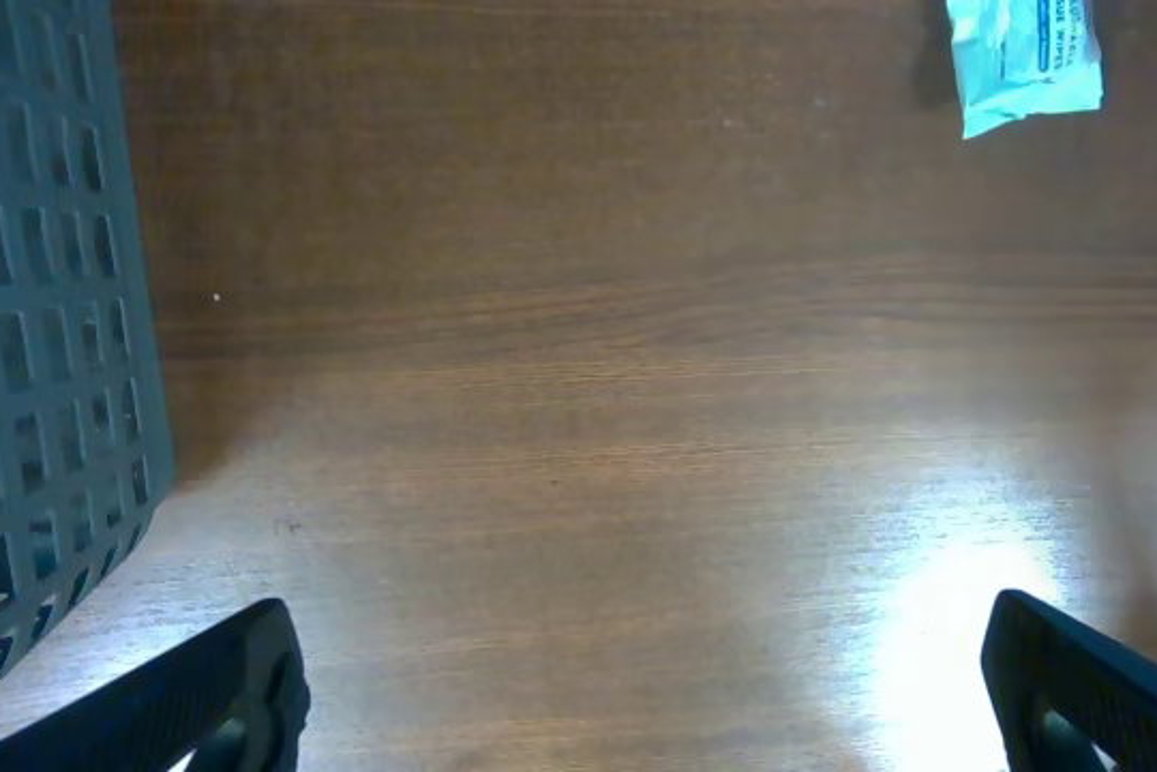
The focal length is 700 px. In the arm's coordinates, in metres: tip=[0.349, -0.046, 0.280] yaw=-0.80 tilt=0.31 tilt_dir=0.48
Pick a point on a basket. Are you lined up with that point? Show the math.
Basket: pixel (48, 322)
Spot straight below the gripper: (596, 365)
Gap right in the picture: about -0.216 m
Gap up in the picture: about 0.029 m
Picture right, in the arm's axes = (cos(yaw), sin(yaw)) = (cos(-0.80), sin(-0.80)) = (0.697, -0.717)
Picture up, in the arm's axes = (-sin(yaw), cos(yaw)) = (0.717, 0.697)
Move = gap right * picture right + gap up * picture up = -0.216 * (0.697, -0.717) + 0.029 * (0.717, 0.697) = (-0.130, 0.175) m
Goal = tip + move = (0.349, -0.046) + (-0.130, 0.175) = (0.219, 0.129) m
Length of the move = sqrt((-0.130)^2 + 0.175^2) = 0.218 m
Lined up (within 0.02 m)? 0.218 >= 0.02, so no
